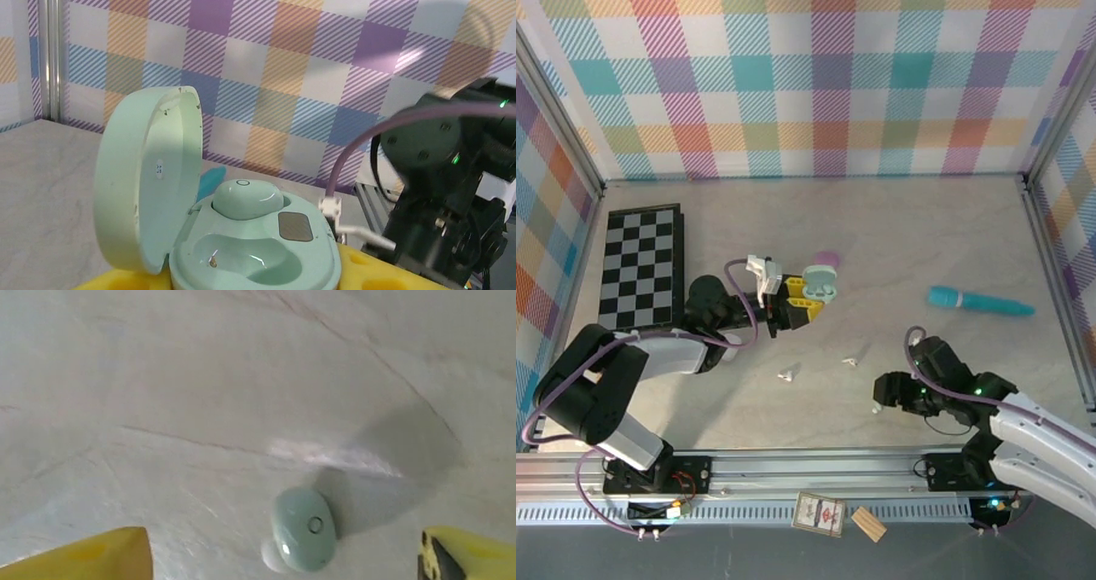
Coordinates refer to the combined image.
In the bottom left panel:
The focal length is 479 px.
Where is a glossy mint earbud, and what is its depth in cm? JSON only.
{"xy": [305, 527], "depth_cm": 11.8}
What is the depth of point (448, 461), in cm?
10.7
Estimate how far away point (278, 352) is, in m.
0.13
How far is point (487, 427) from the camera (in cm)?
10.1
